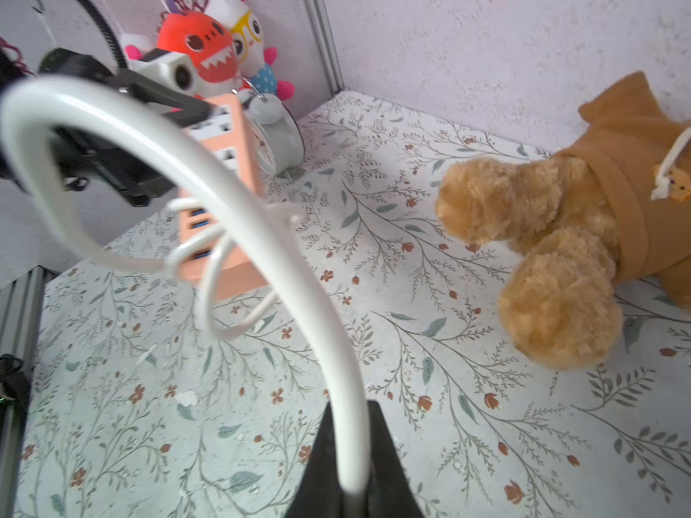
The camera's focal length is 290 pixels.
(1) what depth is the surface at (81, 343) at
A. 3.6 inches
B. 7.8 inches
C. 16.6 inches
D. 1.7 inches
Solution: C
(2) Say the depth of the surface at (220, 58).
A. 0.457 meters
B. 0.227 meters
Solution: A
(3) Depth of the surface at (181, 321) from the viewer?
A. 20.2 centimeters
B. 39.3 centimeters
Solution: B
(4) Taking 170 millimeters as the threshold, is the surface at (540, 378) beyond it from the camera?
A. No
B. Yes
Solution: B
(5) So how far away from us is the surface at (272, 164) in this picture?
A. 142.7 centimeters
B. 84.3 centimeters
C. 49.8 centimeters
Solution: C
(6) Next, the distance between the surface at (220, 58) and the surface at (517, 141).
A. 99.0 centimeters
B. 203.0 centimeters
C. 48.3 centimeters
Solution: C
